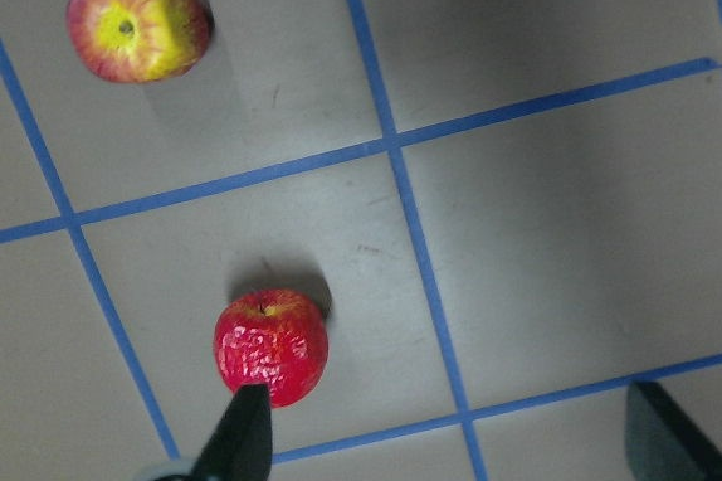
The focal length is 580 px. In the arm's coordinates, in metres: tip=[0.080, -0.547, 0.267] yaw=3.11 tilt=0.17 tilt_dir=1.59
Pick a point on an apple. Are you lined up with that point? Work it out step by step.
Apple: pixel (138, 27)
Spot straight below the gripper: (419, 162)
Gap right in the picture ~ -0.157 m
Gap up in the picture ~ 0.096 m
Picture right, in the arm's axes = (cos(yaw), sin(yaw)) = (cos(3.11), sin(3.11)) = (-1.000, 0.032)
Picture up, in the arm's axes = (-sin(yaw), cos(yaw)) = (-0.032, -1.000)
Move = gap right * picture right + gap up * picture up = -0.157 * (-1.000, 0.032) + 0.096 * (-0.032, -1.000) = (0.154, -0.101) m
Target = tip + move = (0.080, -0.547) + (0.154, -0.101) = (0.234, -0.648) m
Length of the move = sqrt(0.154**2 + (-0.101)**2) = 0.184 m
Lined up (within 0.02 m)? 0.184 >= 0.02, so no
